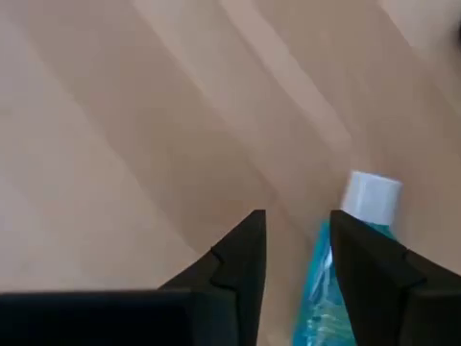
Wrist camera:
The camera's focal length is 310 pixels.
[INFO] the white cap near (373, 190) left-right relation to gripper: right
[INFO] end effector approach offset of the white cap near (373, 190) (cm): 4
